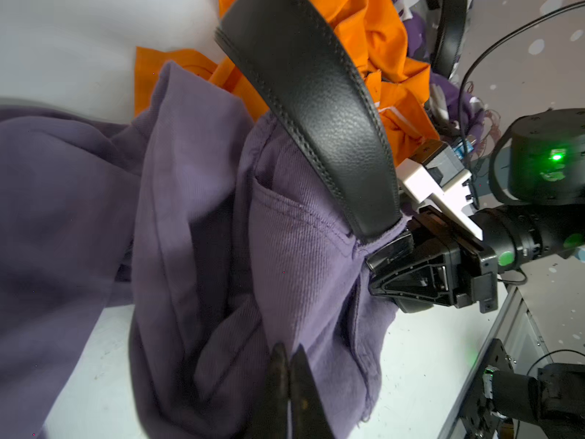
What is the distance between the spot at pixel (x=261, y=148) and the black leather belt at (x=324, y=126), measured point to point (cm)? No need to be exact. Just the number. 5
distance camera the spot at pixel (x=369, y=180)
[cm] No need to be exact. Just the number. 10
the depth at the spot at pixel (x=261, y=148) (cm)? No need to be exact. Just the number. 13
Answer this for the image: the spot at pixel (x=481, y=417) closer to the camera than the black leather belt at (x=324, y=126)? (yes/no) no
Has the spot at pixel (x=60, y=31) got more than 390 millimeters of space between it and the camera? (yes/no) no
